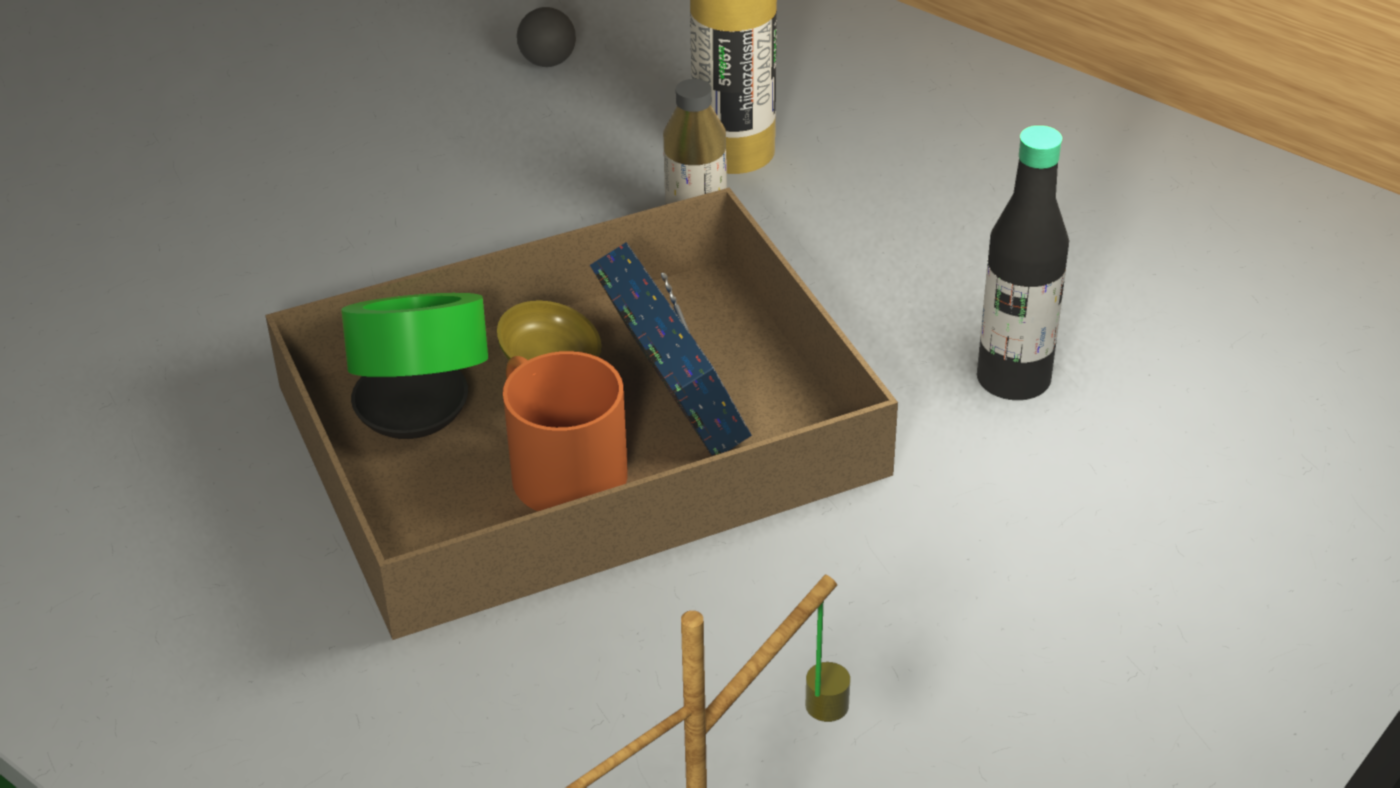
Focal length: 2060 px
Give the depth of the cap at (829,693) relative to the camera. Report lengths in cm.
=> 119 centimeters or so.
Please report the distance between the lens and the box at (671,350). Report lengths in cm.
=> I'd say 155 centimeters.
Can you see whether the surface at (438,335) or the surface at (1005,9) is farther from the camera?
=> The more distant is the surface at (1005,9).
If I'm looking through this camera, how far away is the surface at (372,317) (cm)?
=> That's 155 centimeters.
